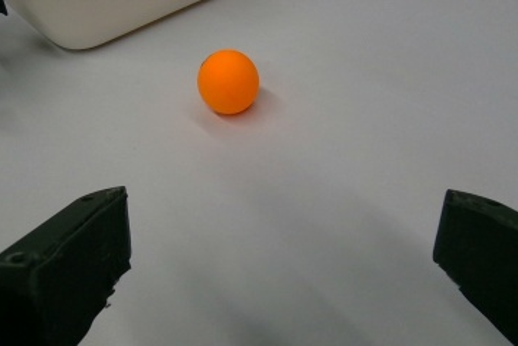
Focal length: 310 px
[request] Roughly how far is the bin at (x=97, y=18) from the ball at (x=228, y=81) in the actual scene? (Unit: centimeters) Leave out the unit.
[reply] 15.7
